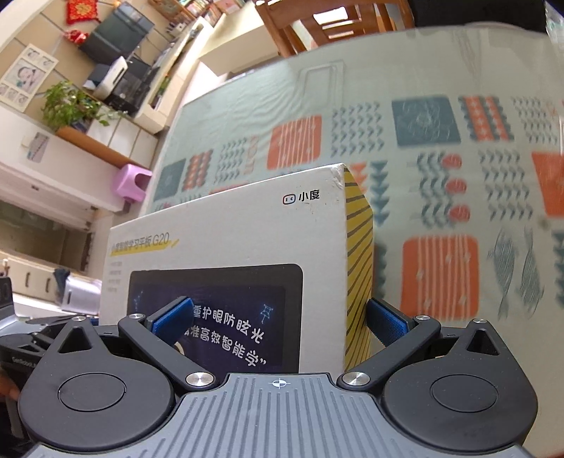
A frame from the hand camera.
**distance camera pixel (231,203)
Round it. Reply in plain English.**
About 13 cm from the camera.

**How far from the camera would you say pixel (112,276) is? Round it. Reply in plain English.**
19 cm, roughly.

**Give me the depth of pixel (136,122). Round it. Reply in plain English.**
That's 206 cm.

